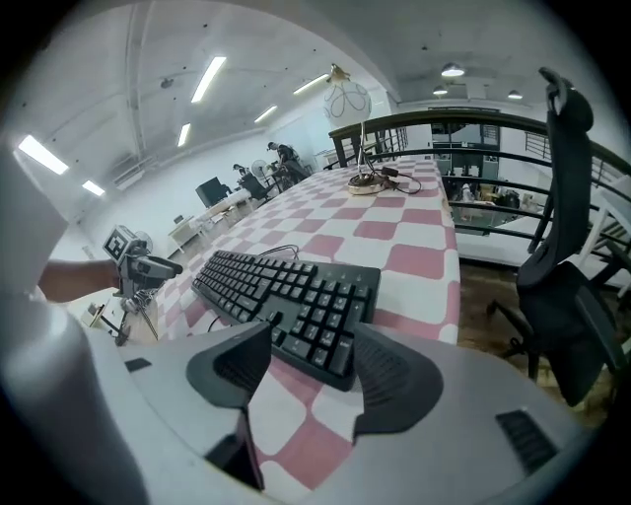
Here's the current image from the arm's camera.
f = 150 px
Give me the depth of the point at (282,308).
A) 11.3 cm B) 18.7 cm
B
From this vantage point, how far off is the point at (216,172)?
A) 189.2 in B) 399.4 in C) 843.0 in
A
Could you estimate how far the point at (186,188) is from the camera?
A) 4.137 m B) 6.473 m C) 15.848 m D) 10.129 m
A
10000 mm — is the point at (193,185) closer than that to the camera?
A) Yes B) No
A
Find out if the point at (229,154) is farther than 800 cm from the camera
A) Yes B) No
B
